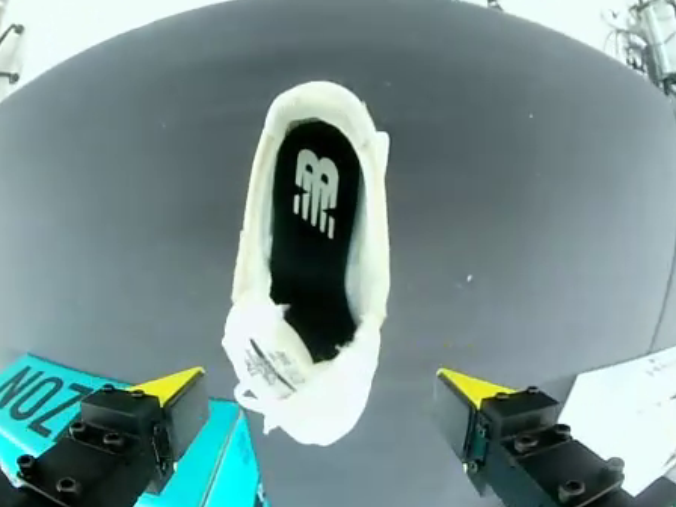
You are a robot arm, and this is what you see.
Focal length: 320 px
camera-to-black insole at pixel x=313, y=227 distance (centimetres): 22.1
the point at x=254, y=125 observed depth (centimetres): 24.0
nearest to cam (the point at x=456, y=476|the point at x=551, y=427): point at x=551, y=427
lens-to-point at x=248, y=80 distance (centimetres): 23.1
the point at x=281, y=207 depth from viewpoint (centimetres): 21.5
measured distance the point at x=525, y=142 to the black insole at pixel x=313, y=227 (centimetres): 20.6
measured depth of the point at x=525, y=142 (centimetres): 24.0
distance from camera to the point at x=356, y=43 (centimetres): 22.4
